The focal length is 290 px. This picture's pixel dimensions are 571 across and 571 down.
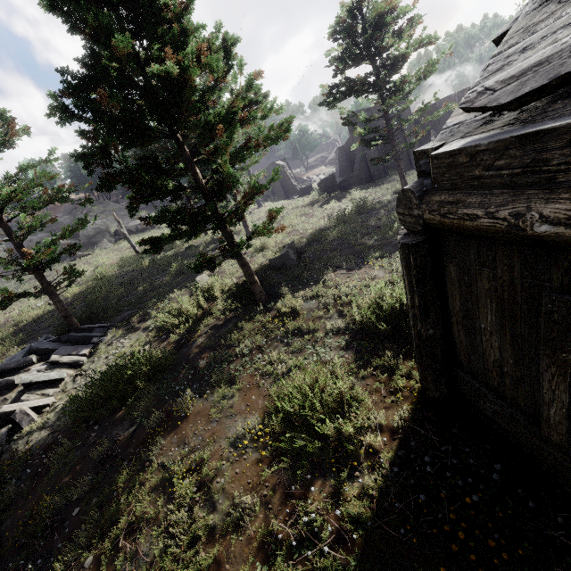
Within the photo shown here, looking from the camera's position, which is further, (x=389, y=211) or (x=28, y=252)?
(x=389, y=211)

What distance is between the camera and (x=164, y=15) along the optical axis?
638 cm

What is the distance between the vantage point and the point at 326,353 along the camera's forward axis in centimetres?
632

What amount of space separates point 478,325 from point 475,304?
27cm

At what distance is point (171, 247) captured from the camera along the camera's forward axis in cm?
2545

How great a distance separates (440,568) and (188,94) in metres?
8.24

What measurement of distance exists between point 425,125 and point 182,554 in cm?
3870

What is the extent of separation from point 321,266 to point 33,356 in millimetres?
10780

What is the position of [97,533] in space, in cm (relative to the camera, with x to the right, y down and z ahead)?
(-295, 389, 448)

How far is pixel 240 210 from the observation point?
31.9 ft

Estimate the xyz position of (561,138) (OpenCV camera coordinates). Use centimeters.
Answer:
(177, -94, 183)

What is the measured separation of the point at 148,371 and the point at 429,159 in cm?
767

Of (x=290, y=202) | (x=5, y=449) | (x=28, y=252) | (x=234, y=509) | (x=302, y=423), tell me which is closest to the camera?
(x=234, y=509)

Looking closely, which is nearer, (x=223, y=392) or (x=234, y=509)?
(x=234, y=509)

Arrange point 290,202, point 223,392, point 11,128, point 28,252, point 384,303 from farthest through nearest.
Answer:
point 290,202
point 11,128
point 28,252
point 384,303
point 223,392

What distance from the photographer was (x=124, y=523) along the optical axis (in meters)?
4.42

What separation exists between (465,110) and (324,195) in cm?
2209

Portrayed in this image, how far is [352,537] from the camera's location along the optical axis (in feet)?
10.7

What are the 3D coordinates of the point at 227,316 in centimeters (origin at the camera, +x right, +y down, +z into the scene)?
(-187, 100, 926)

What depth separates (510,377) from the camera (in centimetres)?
312

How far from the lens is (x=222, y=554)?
354 cm

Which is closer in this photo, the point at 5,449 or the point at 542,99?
the point at 542,99

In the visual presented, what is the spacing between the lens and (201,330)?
29.5ft
